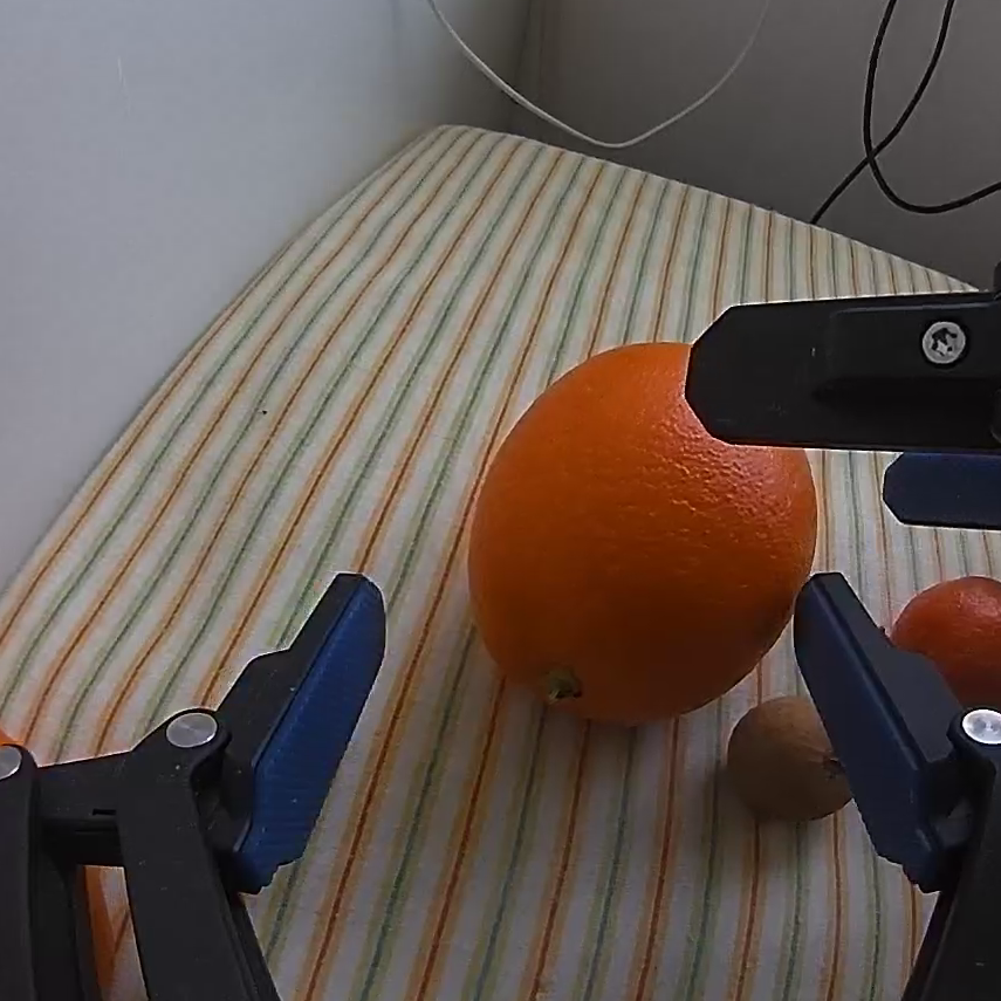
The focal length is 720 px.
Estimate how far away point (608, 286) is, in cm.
23.3
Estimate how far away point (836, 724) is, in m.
0.091
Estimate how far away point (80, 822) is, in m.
0.056
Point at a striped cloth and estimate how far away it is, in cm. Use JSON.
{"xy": [535, 925], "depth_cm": 10.0}
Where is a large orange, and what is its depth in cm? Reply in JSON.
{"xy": [639, 555], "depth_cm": 10.6}
